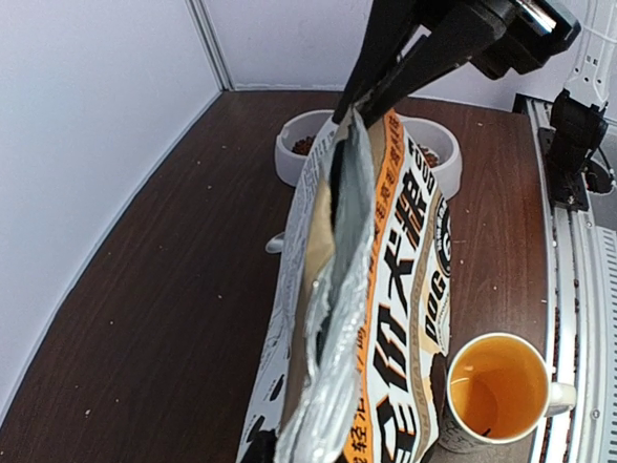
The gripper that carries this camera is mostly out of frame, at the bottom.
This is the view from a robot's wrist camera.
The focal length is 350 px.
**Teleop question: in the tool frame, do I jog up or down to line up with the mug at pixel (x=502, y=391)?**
Shift down.

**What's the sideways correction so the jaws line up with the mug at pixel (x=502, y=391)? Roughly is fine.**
About 8 in to the right.

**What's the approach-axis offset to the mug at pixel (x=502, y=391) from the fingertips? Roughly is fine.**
Roughly 6 in ahead of the tips.

